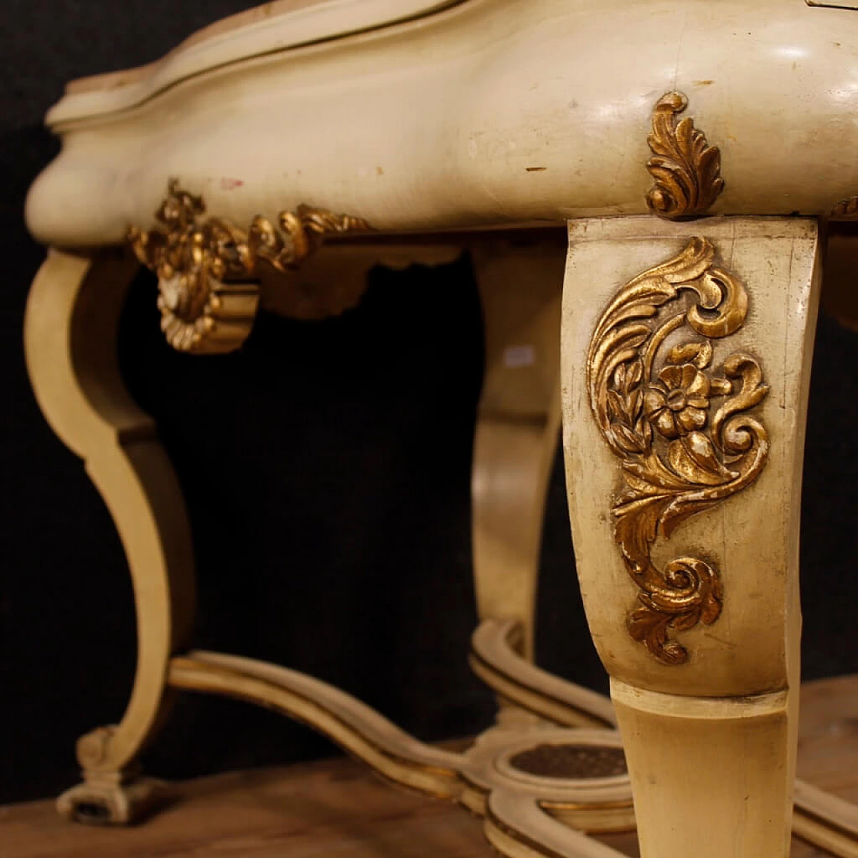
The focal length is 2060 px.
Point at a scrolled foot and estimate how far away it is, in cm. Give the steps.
Pixel: (112, 800)
Opposite edges: (57, 806), (168, 793)
Apparent size = sqrt((168 - 57)^2 + (806 - 793)^2) = 112 px
Real size ≈ 10.2 cm
Depth = focal length * real size / apparent size = 2060 * 10.2 / 112 = 187.6 cm
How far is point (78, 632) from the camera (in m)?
1.98
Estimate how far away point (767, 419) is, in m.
1.05
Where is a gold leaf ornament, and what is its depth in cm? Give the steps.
Pixel: (673, 429)
Opposite edges: (669, 662), (690, 240)
Apparent size = sqrt((690 - 669)^2 + (662 - 240)^2) = 423 px
Real size ≈ 21.9 cm
Depth = focal length * real size / apparent size = 2060 * 21.9 / 423 = 106.7 cm
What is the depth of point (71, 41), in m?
1.90
